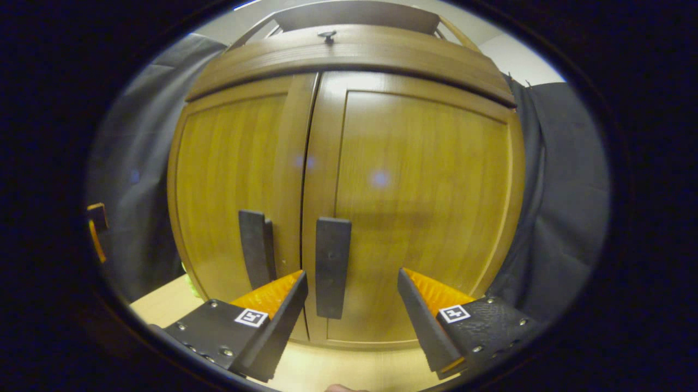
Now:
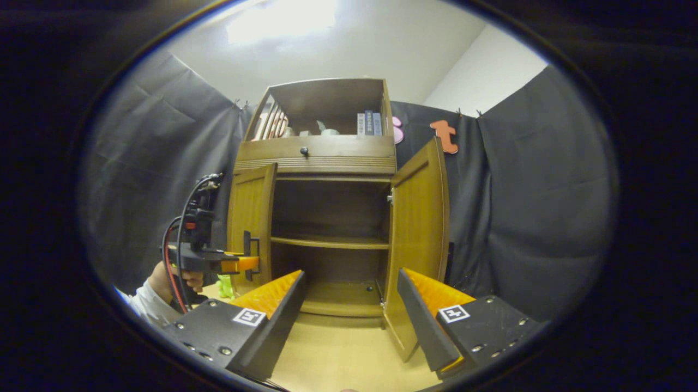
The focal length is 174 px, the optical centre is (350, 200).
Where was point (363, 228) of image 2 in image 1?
hidden
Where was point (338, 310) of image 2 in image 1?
hidden
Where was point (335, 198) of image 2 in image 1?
hidden
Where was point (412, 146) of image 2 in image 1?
hidden
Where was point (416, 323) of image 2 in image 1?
on the gripper
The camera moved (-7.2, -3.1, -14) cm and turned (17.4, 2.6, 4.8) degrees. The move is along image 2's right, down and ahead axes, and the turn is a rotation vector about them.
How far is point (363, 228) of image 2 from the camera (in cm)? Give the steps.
In image 1: hidden, so can't triangulate
Depth ~ 85.0 cm
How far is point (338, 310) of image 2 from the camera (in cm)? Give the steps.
In image 1: hidden, so can't triangulate
Depth ~ 52.6 cm
